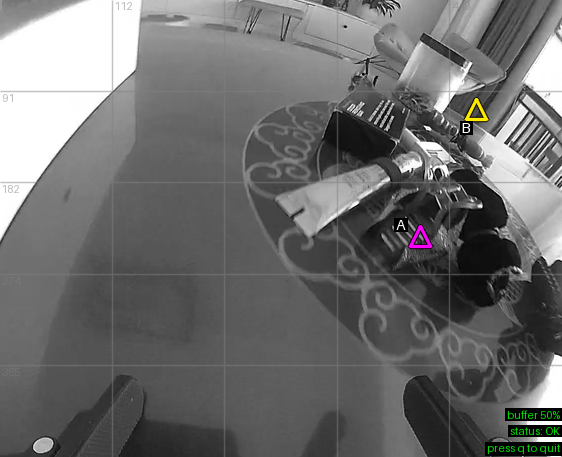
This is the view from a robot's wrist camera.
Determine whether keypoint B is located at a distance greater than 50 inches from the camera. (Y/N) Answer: Y
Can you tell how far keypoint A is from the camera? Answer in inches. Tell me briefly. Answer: In this image, the depth of keypoint A is roughly 7.9 inches.
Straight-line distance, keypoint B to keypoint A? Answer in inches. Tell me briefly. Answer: The real-world distance between keypoint B and keypoint A is approximately 111.8 inches.
